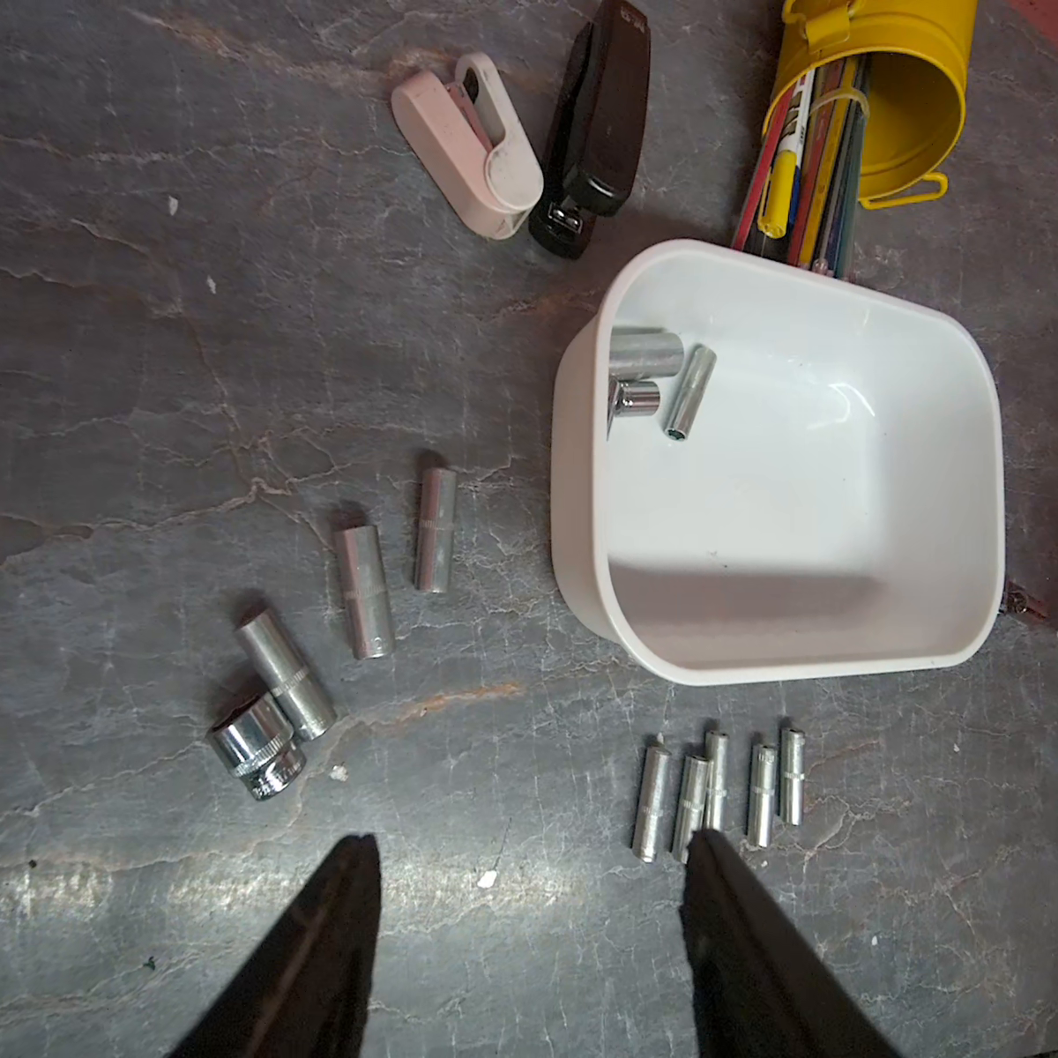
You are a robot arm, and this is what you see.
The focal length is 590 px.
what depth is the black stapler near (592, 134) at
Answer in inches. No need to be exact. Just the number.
10

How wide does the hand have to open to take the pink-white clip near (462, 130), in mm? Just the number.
43

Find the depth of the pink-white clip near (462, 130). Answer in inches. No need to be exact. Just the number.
10

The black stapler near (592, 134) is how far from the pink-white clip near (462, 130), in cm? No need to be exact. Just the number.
5

